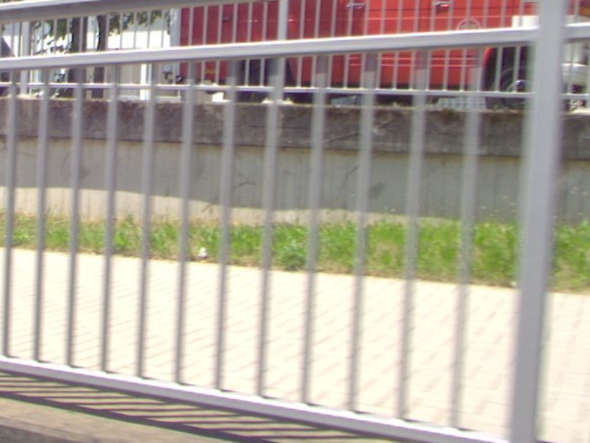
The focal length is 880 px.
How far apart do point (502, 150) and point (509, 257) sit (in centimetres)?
132

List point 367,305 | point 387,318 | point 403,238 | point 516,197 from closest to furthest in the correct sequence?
1. point 387,318
2. point 367,305
3. point 403,238
4. point 516,197

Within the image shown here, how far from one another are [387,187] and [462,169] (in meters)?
0.58

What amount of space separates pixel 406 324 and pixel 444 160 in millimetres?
2853

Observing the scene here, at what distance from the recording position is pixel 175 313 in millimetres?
4799

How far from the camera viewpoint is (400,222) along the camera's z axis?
7455 mm

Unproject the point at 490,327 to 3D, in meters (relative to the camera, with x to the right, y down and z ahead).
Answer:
(0.94, 0.51, 4.80)

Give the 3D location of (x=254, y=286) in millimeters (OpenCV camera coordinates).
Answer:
(-274, 397, 5714)

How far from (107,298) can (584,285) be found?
113 inches

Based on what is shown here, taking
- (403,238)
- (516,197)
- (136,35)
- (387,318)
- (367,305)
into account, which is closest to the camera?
(387,318)

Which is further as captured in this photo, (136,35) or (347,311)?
(136,35)

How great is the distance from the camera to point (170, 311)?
486 centimetres

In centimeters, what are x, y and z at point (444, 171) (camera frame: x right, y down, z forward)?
(113, -38, 743)

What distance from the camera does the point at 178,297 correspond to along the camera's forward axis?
17.2ft

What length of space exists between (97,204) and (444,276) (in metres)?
3.20

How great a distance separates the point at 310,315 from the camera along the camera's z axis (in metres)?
4.88

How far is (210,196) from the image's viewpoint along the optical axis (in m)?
7.63

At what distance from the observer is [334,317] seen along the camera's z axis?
490 cm

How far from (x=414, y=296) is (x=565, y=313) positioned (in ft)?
2.69

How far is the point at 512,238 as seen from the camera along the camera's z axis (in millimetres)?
6760

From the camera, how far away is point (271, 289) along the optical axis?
570 centimetres

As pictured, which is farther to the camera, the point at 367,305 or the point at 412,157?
the point at 412,157

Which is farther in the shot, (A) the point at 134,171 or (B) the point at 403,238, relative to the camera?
(A) the point at 134,171
